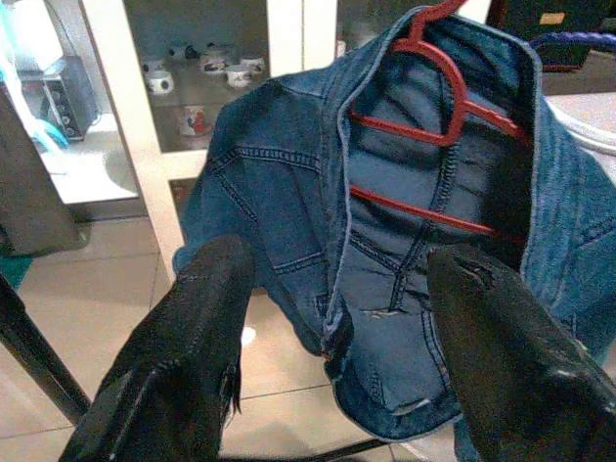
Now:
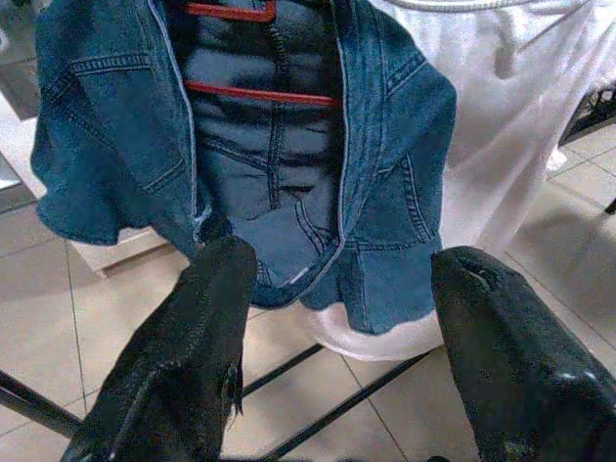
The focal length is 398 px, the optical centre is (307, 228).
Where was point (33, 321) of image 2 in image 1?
[106, 327]
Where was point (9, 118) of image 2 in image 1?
[151, 149]
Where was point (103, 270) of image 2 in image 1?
hidden
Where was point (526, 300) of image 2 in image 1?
on the gripper
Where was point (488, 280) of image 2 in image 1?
on the gripper
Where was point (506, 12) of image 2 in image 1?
out of view
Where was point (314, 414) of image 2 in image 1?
out of view
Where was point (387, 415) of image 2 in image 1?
out of view
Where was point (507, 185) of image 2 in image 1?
out of view
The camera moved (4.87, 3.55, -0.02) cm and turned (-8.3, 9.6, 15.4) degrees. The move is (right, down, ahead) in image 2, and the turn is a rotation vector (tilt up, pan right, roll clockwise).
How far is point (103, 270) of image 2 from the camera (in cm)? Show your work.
Same point in image 1: hidden, so can't triangulate
Depth by eye ~ 98.1 cm
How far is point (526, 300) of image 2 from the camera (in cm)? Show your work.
Same point in image 1: it moves with the camera, so can't triangulate
Depth by eye ~ 7.1 cm
